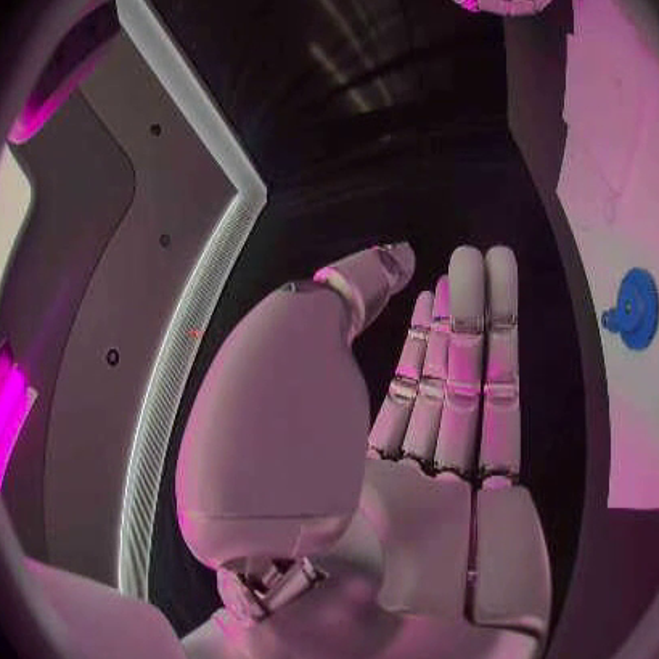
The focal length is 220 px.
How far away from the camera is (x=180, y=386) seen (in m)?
1.20

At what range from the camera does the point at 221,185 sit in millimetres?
1594

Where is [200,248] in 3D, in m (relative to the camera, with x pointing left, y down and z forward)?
(0.975, -0.479, 1.449)

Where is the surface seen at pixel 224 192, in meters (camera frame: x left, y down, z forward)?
(0.912, -0.924, 1.618)

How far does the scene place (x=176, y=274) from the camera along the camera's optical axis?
4.273ft

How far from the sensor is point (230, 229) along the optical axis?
157.1cm

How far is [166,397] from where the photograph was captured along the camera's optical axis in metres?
1.13

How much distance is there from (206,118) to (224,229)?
0.91m

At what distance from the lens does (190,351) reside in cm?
126.6

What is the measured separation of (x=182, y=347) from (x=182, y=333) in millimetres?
75

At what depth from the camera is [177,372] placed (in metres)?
1.20

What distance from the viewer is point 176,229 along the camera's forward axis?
130.2cm

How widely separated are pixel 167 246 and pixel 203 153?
733mm

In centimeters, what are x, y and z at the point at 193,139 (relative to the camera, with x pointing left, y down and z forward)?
(115.2, -123.6, 136.0)

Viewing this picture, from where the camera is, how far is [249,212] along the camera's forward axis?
1694 mm
